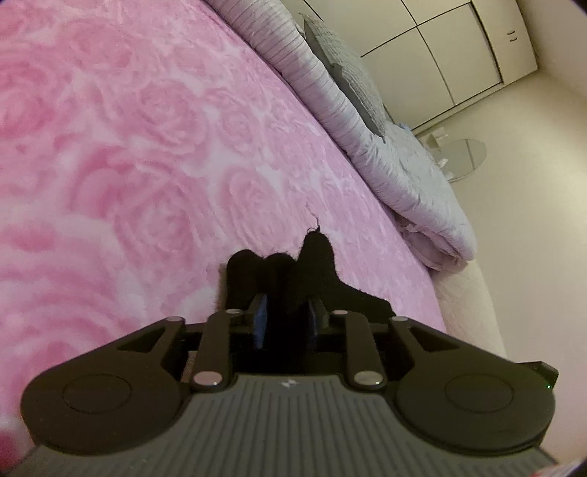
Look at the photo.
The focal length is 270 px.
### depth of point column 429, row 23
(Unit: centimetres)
142.8 centimetres.

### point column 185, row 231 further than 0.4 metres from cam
No.

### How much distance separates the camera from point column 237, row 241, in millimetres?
225 millimetres.

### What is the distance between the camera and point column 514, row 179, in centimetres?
135.8 centimetres.

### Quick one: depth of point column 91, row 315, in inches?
3.9 inches.

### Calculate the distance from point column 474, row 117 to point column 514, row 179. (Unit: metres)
0.804 metres.

